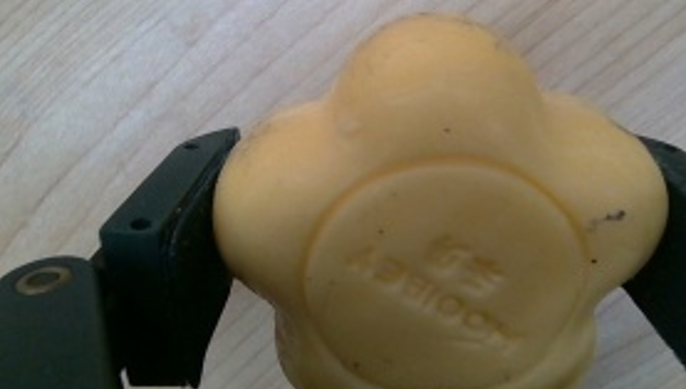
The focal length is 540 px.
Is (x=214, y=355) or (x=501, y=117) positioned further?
(x=214, y=355)

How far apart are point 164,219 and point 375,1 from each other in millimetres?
78

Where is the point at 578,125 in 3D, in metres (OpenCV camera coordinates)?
(0.029, -0.008, 0.064)

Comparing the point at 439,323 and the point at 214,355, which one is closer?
the point at 439,323

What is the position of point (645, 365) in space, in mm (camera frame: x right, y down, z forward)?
(79, 45, 139)

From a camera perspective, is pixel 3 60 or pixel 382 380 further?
pixel 3 60

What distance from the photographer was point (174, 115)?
13.0 centimetres

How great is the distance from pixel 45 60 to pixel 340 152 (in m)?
0.103

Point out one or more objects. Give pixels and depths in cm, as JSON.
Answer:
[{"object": "flower-shaped yellow soap", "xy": [442, 221], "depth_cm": 5.8}]

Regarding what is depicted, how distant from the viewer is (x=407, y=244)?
59 mm

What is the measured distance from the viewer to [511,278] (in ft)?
0.199

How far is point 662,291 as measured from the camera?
7.3cm

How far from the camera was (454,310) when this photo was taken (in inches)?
2.46

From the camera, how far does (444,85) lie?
0.054m

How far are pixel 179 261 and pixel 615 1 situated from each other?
0.366 feet

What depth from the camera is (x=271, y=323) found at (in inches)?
5.59

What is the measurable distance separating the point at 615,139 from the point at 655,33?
75 millimetres

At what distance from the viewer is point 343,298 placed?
0.063m
